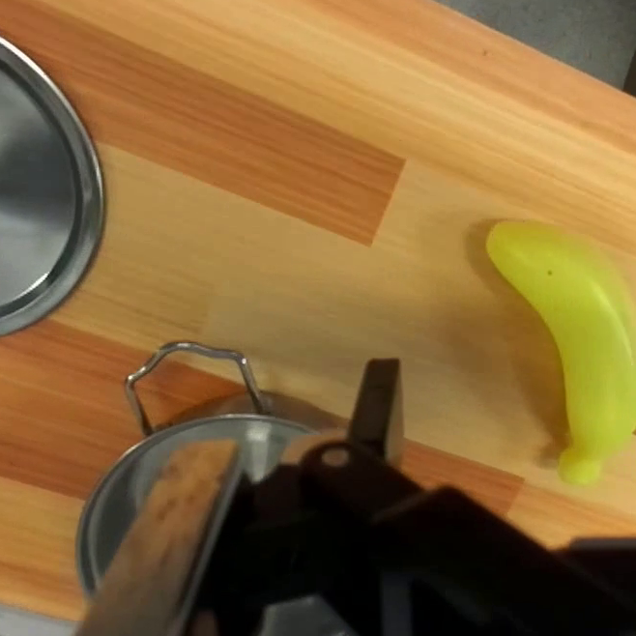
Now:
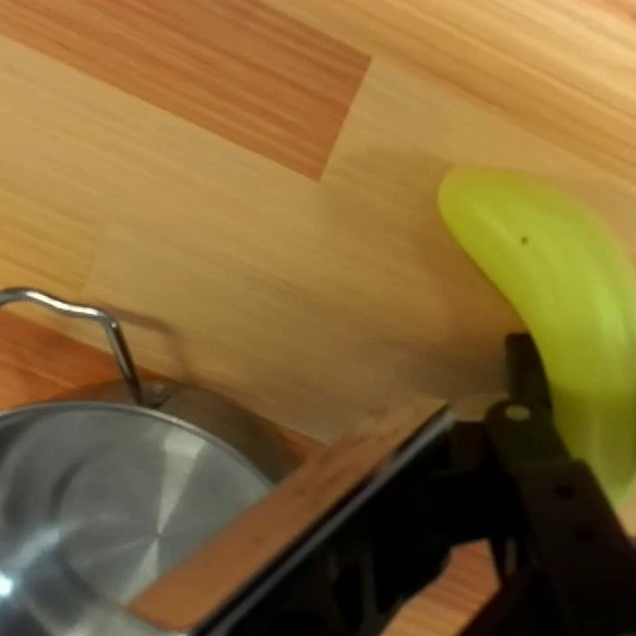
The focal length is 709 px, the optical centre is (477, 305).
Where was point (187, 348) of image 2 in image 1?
[276, 368]
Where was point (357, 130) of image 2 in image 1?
[396, 210]
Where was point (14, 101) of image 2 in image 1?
[148, 201]
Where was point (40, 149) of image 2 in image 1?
[167, 235]
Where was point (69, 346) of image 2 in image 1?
[188, 372]
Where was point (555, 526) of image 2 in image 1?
on the gripper
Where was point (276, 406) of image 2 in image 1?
[344, 404]
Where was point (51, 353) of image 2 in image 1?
[178, 378]
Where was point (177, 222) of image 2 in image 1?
[269, 281]
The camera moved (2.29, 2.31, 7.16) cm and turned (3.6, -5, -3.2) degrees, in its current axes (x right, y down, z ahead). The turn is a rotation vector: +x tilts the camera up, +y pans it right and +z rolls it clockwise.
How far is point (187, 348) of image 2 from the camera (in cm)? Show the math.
In image 1: (276, 368)
Lens distortion: small
With the camera's turn undone = (276, 368) rotated by (-3.6, 5, 3.2) degrees = (336, 402)
Disparity in x = 336 - 187 = 149 px
Pixels from centre = 336 - 477 = -141 px
Depth = (focal length * move right - pixels from centre * move ahead) / disparity = (709 * 2.29 - (-141) * 7.16) / 149 = (1623.61 - (-1009.56)) / 149 = 2633.17 / 149 = 17.7 cm
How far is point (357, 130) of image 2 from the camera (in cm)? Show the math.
In image 1: (396, 210)
Lens distortion: small
With the camera's turn undone = (396, 210) rotated by (-3.6, 5, 3.2) degrees = (463, 253)
Disparity in y = 253 - 130 = 123 px
Pixels from centre = 253 - 305 = -52 px
Depth = (focal length * move down - pixels from centre * move ahead) / disparity = (709 * 2.31 - (-52) * 7.16) / 123 = (1637.79 - (-372.32)) / 123 = 2010.11 / 123 = 16.3 cm
